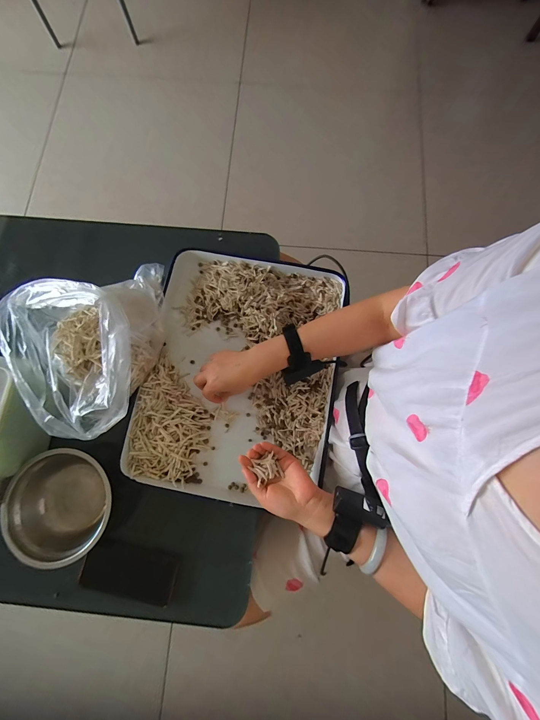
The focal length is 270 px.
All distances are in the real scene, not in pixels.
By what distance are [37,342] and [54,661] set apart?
37.63 inches

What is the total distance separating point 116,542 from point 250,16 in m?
2.005

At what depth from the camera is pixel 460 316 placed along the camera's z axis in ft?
0.867

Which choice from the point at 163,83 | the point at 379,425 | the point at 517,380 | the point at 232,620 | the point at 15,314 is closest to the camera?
the point at 517,380

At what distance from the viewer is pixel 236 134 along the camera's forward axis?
1052 millimetres

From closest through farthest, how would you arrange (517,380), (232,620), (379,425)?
1. (517,380)
2. (379,425)
3. (232,620)

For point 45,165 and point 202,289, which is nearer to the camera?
point 202,289

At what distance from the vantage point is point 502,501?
197 mm

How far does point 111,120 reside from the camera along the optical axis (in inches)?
42.85

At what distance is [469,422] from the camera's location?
8.88 inches

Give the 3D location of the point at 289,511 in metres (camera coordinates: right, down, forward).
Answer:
(0.028, 0.216, 0.387)

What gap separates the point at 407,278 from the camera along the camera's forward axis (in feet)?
3.562

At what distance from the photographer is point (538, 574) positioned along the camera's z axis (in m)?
0.173

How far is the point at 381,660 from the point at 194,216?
4.939 feet

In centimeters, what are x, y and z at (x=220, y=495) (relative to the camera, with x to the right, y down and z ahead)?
(-8.8, 24.2, 48.4)

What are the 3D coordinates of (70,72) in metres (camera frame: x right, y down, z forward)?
(-0.778, -1.125, 1.062)

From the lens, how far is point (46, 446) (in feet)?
1.553

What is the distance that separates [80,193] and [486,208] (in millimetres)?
1457

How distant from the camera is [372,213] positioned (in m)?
0.900

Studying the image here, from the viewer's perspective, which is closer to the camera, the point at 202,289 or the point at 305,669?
the point at 202,289

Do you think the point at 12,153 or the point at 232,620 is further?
the point at 12,153

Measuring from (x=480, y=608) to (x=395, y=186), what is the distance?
0.938m

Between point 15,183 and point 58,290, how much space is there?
1361 mm
